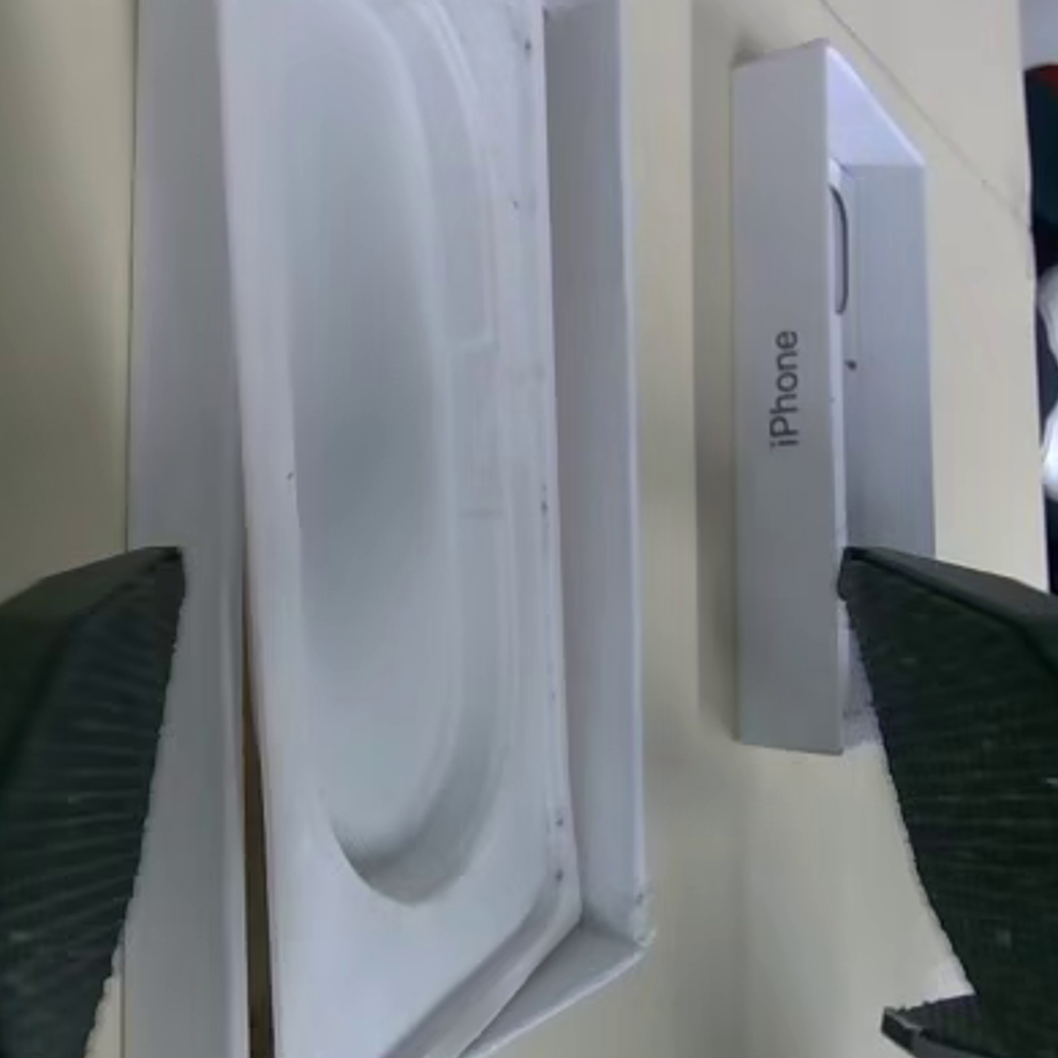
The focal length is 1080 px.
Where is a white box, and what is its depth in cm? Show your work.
Pixel: (836, 471)
Endpoints: (829, 47), (837, 751)
Span in pixels = sqrt((837 - 829)**2 + (751 - 47)**2) = 704 px
Real span ~ 18.1 cm
Depth = focal length * real span / span in pixels = 1080 * 18.1 / 704 = 27.8 cm
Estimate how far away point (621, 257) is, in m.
0.199
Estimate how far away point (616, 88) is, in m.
0.199
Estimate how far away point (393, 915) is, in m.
0.145
